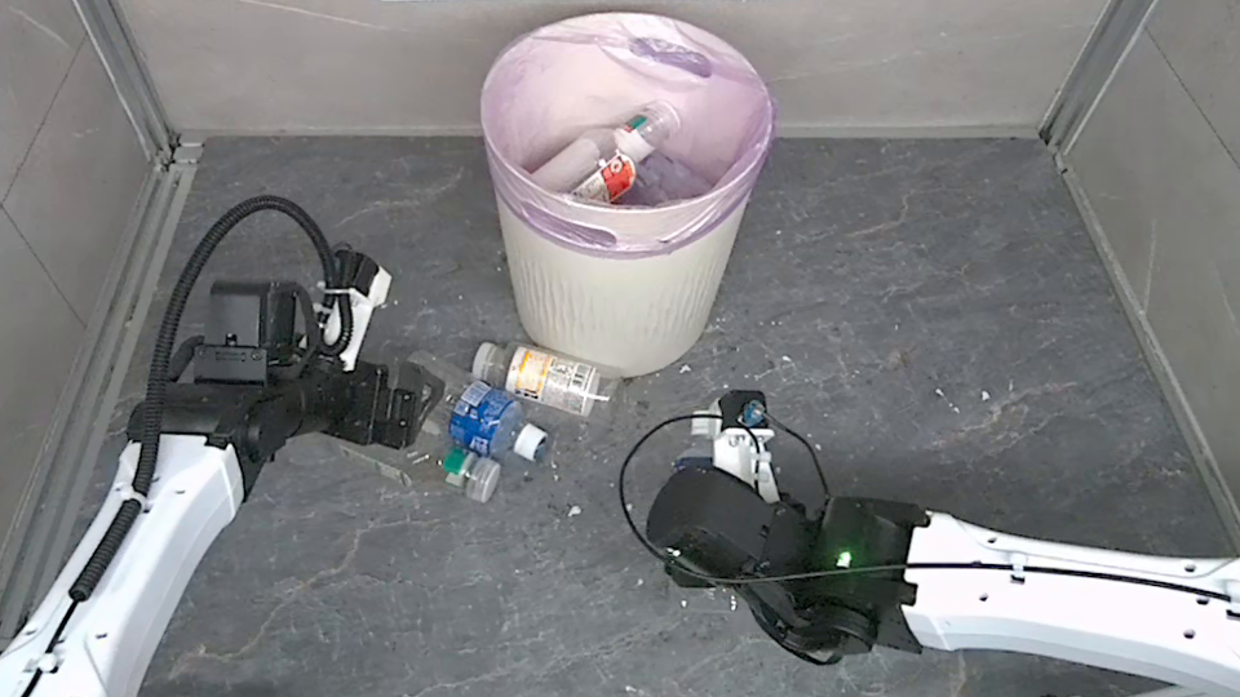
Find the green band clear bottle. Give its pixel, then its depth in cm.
(481, 478), 88.6 cm
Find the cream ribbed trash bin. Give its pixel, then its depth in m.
(655, 314), 0.900 m
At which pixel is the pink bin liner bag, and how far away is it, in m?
(603, 131), 0.979 m
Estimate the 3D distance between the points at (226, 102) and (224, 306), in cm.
65.0
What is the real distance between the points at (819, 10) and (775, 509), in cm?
68.1
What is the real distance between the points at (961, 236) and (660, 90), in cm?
43.5
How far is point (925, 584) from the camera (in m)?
0.53
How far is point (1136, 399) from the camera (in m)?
1.00
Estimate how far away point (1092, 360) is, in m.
1.03
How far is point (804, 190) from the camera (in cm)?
117.4
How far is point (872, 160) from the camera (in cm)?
120.7
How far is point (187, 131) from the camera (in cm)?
125.8
